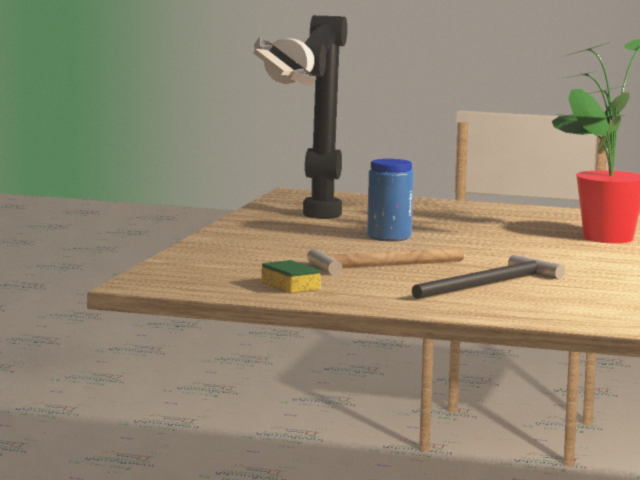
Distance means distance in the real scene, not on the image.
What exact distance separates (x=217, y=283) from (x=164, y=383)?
2.31 meters

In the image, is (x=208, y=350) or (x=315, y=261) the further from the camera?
(x=208, y=350)

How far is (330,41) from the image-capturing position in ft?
12.43

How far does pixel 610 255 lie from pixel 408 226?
0.39 metres

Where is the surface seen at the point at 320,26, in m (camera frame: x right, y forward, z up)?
(0.001, 3.823, 0.431)

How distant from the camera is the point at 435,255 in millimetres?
3484

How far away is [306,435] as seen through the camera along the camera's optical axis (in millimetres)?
5084

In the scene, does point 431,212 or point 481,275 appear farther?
point 431,212

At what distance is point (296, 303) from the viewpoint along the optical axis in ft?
10.34

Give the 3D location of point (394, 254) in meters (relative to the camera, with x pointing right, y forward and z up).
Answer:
(0.136, 3.457, -0.026)

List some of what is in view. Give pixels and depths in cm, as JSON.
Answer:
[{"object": "jar", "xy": [390, 200], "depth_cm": 366.2}]

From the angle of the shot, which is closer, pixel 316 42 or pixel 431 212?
pixel 316 42

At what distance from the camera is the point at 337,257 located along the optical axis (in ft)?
11.21

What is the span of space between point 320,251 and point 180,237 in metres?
4.27

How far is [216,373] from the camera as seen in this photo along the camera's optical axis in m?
5.67

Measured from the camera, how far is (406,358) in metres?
5.89

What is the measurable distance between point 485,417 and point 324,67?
1.85m

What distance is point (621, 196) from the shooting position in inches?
144.82
